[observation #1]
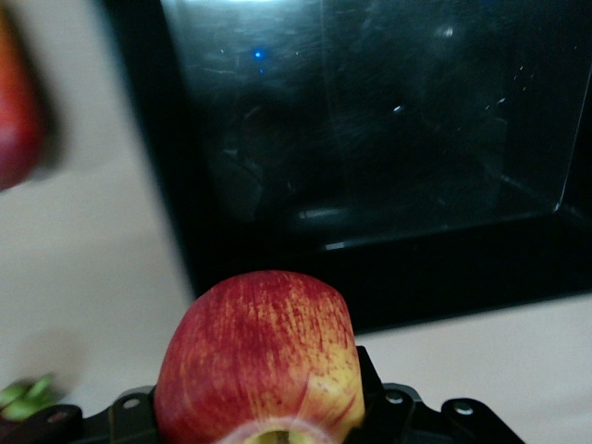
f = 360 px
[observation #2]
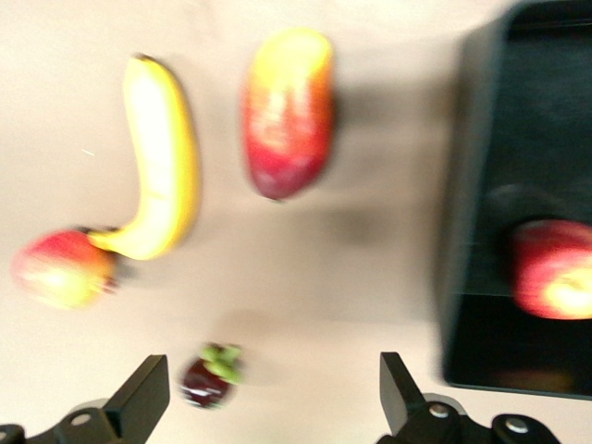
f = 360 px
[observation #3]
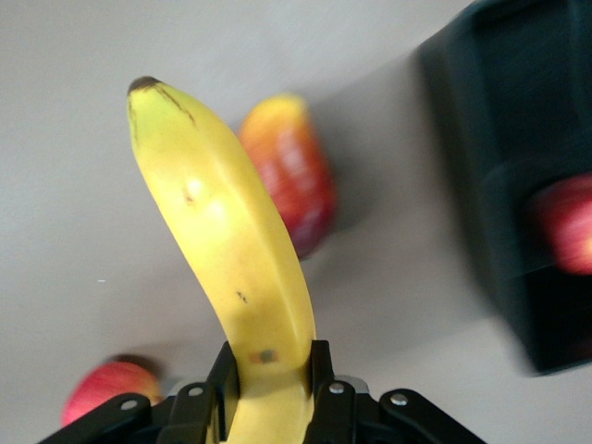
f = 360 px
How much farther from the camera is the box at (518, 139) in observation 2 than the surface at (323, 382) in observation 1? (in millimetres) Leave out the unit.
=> 168
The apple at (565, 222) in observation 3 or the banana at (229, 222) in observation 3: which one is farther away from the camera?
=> apple
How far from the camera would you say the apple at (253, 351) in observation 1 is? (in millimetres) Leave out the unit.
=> 99
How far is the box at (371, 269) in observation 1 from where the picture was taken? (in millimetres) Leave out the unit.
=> 301
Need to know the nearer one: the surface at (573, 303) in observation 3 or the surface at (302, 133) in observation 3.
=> surface at (302, 133) in observation 3
